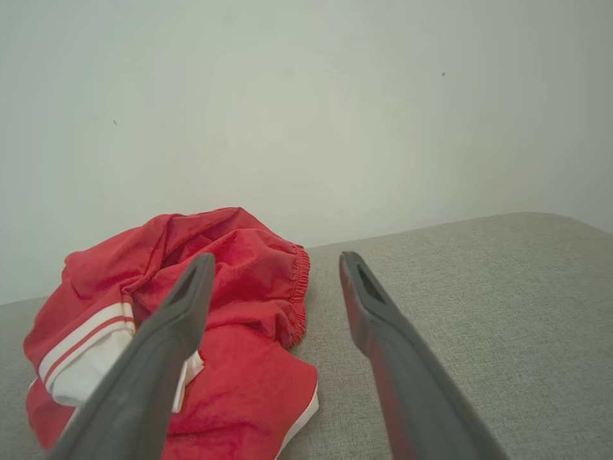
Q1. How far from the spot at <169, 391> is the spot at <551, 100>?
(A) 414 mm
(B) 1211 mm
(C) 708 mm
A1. (C)

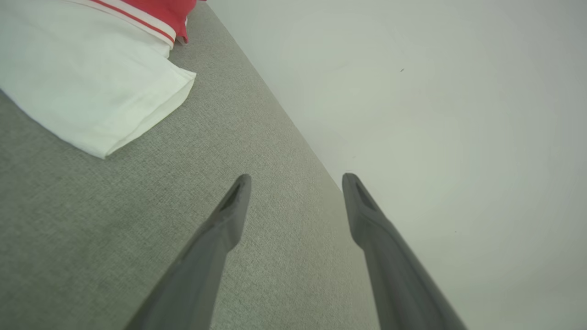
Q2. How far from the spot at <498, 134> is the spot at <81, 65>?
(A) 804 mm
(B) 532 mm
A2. (A)

